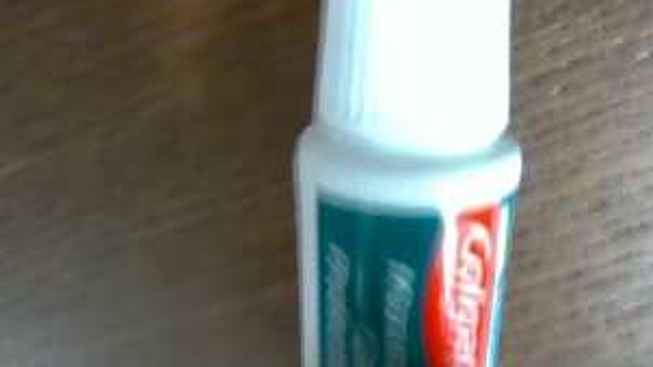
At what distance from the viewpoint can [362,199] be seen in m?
0.069

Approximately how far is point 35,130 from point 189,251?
23 millimetres

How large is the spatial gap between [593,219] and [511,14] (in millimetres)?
27

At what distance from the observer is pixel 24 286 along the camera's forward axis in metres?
0.094

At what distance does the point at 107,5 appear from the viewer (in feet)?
0.265

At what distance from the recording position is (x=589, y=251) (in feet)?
0.283

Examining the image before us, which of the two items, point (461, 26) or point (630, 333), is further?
point (630, 333)

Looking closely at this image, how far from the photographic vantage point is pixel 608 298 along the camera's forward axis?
0.088m

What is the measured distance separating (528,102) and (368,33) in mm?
24

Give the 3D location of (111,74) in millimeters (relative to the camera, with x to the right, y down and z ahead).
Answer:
(-25, -12, 83)

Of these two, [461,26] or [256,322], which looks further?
[256,322]

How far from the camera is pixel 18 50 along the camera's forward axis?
83 millimetres

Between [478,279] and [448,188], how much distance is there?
0.011 metres

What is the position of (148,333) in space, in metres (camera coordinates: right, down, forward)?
(-0.024, 0.020, 0.095)

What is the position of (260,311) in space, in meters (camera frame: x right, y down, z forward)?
(-0.009, 0.017, 0.093)

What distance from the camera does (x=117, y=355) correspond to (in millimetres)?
97

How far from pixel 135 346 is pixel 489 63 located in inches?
2.37

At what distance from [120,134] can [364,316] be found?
37mm

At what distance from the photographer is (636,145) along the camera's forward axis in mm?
81

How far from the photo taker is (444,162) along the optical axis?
69 millimetres
